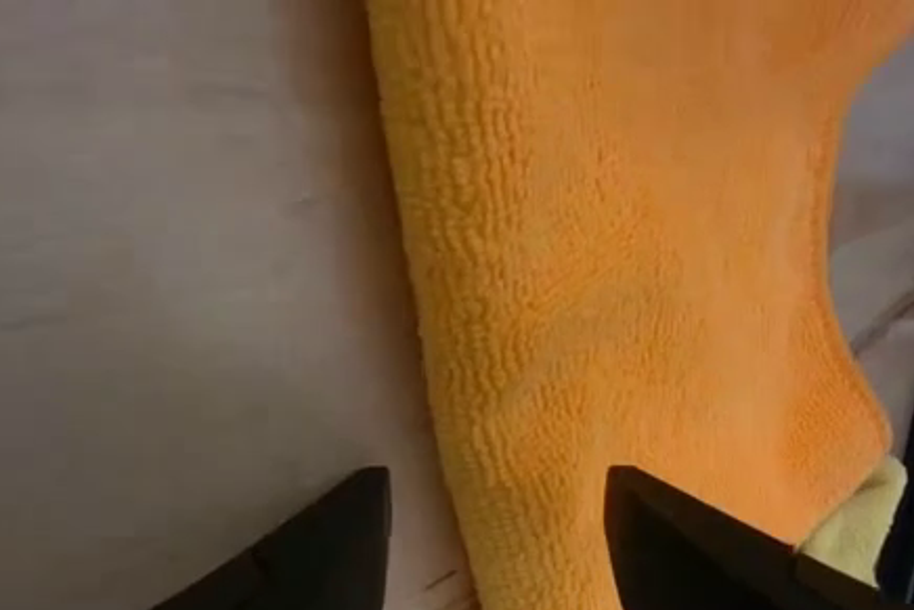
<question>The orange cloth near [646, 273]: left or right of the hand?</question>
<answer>Aligning the TCP with the orange cloth near [646, 273] requires a shift to the right.</answer>
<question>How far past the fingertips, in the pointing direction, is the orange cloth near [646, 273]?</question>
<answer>The remaining forward travel before the fingers are even with the orange cloth near [646, 273] is 0.046 m.</answer>
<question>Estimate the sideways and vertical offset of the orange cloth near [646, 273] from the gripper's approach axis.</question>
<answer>In the gripper's own frame, pointing the fingers straight at the orange cloth near [646, 273] calls for a shift of 0.033 m right and 0.028 m up.</answer>
